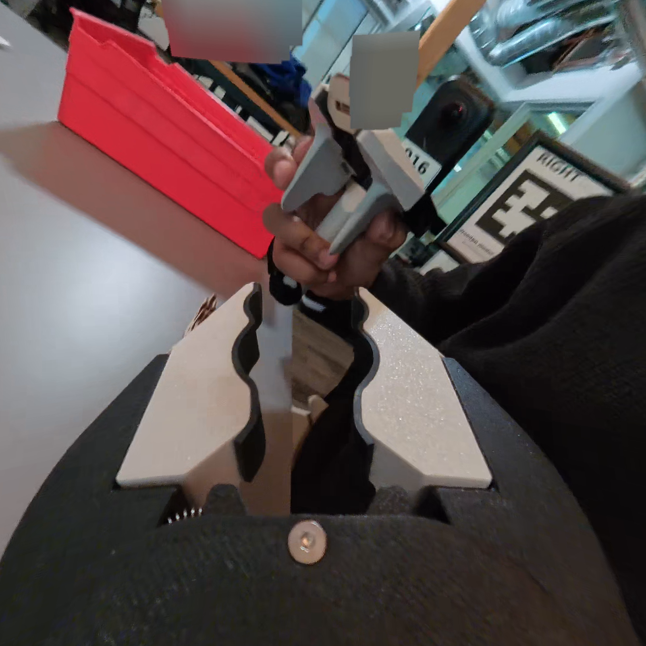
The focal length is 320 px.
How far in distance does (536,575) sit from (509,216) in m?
0.855

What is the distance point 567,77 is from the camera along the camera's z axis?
9.867ft

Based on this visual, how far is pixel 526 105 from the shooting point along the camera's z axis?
3284 millimetres

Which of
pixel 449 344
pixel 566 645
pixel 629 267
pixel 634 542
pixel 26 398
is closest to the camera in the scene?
pixel 566 645

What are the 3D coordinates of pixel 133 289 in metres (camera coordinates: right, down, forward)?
(-0.148, -0.026, 0.248)

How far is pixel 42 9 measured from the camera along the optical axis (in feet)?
8.414

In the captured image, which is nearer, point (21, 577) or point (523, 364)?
point (21, 577)

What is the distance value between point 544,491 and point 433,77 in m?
6.419

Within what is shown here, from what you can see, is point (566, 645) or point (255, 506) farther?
point (255, 506)

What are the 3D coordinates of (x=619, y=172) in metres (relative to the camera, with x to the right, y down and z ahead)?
(2.329, -1.188, 2.629)

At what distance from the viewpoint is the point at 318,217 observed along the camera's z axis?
0.233 m

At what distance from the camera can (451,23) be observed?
7.376 ft

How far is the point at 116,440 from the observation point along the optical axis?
0.224 feet

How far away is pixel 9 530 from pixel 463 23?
3211 millimetres

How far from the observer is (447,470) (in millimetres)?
66

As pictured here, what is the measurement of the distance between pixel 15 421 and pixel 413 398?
174 mm

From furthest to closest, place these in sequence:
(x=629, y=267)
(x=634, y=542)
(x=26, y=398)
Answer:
1. (x=629, y=267)
2. (x=634, y=542)
3. (x=26, y=398)

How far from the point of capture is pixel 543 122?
3459 millimetres

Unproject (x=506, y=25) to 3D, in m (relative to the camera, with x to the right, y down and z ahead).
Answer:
(1.674, -2.721, 3.011)

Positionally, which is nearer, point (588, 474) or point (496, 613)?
point (496, 613)

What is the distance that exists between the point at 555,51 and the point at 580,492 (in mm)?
4495

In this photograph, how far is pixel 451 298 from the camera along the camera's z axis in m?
0.383

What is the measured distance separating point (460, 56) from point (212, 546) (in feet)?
18.895
